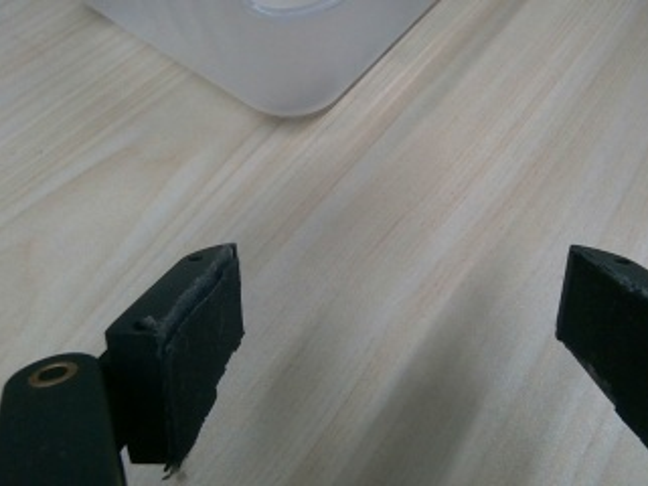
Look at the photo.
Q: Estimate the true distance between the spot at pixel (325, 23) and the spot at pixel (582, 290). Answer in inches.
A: 3.7
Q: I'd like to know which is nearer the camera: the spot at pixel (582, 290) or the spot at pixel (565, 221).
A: spot at pixel (582, 290)
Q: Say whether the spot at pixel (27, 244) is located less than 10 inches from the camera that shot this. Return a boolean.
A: true
